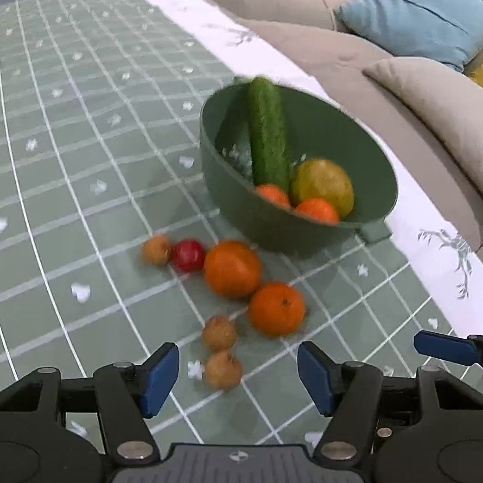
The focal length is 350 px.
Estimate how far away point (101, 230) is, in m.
0.279
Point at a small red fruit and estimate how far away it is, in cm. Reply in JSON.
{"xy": [188, 256], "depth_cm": 26.7}
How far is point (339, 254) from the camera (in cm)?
34.0
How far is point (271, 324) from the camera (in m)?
0.252
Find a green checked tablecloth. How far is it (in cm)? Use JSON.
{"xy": [51, 181], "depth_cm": 28.9}
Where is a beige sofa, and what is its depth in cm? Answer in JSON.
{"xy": [365, 91], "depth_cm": 58.0}
